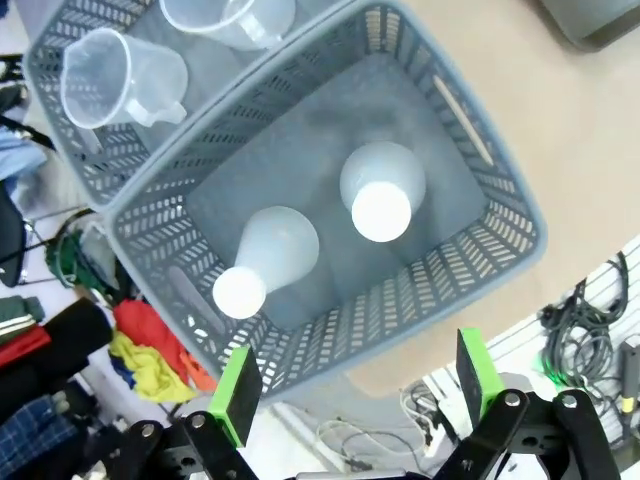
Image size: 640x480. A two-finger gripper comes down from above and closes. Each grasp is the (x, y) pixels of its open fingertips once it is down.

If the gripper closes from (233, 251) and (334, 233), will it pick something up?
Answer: No

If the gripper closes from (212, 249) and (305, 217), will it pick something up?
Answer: No

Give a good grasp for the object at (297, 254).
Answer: [[215, 256], [289, 293]]

